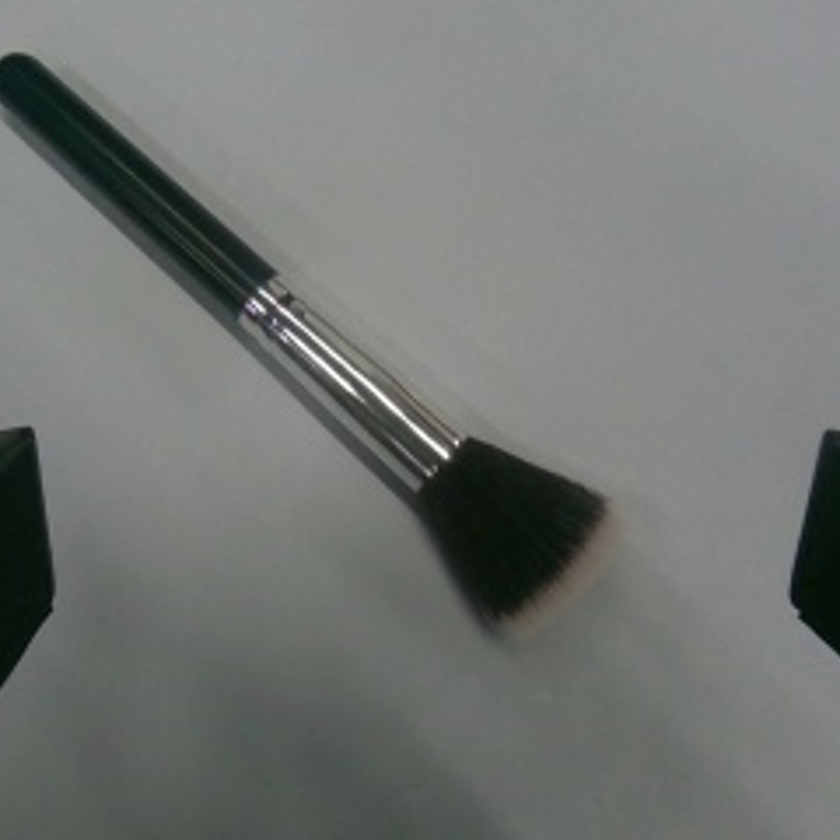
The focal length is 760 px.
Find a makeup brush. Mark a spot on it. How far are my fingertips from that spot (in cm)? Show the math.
Where the fingertips would meet: pixel (405, 463), depth ≈ 11.2 cm
Makeup brush: pixel (512, 516), depth ≈ 12.6 cm
Ahead = object depth − fingertip depth = 12.6 − 11.2 = 1.4 cm
Right of the fingertips ≈ 1.9 cm
Down from the fingertips ≈ 0.9 cm
Distance = √(ahead² + right² + down²) = √(1.4² + 1.9² + 0.9²) = 2.5 cm
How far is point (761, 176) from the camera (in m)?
0.154
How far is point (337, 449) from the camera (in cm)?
14.6
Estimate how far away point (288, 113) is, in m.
0.158
